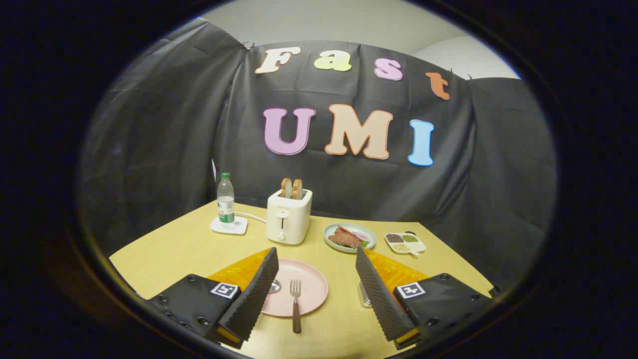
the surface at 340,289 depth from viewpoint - 326 mm
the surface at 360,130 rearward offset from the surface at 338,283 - 454 mm
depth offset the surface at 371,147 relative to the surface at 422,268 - 426 mm
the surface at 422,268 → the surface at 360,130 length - 778 mm
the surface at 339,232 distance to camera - 581 mm
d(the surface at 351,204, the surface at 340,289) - 600 mm
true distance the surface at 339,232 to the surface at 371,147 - 530 mm
